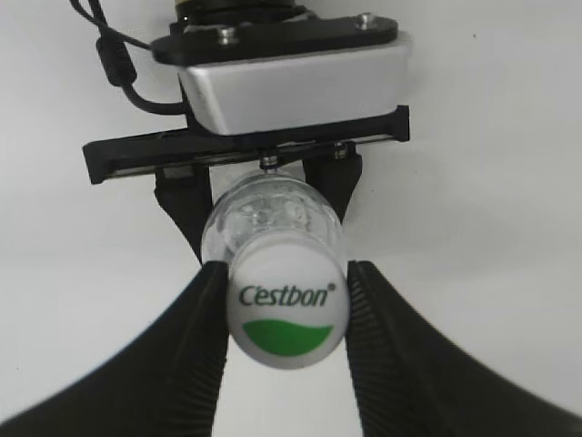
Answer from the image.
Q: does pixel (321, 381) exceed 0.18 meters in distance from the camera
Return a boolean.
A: true
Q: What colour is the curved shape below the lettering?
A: Green
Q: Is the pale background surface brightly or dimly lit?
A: Brightly
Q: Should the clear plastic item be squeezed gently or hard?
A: Gently
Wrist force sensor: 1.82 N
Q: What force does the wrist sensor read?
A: 1.82 N
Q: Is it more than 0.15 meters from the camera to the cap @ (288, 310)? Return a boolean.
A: false
